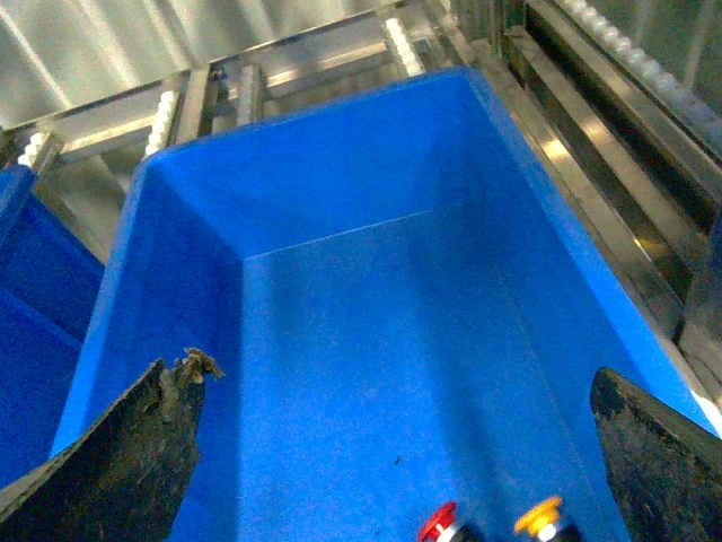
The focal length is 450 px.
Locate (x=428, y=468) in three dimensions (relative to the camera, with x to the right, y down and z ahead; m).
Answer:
(0.054, 0.155, 0.360)

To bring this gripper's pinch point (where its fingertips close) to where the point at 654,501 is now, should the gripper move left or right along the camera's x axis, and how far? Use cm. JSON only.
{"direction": "right", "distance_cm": 4.5}

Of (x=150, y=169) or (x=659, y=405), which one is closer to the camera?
(x=659, y=405)

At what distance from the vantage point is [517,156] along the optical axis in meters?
0.34

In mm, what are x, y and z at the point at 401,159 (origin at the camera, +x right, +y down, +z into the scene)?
(43, -126, 487)

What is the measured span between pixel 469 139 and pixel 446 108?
0.04 metres

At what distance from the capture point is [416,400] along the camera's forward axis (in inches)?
15.78

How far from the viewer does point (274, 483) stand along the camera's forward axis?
1.262ft

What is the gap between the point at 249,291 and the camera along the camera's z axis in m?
0.53

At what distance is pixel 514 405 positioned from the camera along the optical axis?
374mm

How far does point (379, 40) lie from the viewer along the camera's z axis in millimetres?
883

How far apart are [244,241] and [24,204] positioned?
9.44 inches

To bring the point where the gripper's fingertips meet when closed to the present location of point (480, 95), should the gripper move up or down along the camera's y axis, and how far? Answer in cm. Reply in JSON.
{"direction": "up", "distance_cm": 18.4}

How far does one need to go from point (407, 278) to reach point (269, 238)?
176mm

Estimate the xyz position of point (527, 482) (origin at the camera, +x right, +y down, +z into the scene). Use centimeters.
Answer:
(12.4, 15.4, 33.2)

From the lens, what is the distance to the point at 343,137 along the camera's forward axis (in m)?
0.46

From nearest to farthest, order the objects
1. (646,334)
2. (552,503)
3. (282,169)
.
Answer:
(646,334) → (552,503) → (282,169)

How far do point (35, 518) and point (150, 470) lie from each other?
2.0cm

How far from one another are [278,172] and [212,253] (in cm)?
12.4

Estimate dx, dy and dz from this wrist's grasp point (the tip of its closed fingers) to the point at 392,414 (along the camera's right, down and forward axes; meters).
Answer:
(0.020, 0.101, 0.298)

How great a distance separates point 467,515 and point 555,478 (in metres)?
0.07

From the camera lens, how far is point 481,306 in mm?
444

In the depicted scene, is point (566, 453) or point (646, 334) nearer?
point (646, 334)

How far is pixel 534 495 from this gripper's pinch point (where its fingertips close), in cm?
28.9

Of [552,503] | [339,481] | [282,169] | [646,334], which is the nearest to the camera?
[646,334]

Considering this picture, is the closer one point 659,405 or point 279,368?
point 659,405

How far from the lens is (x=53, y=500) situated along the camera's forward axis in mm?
63
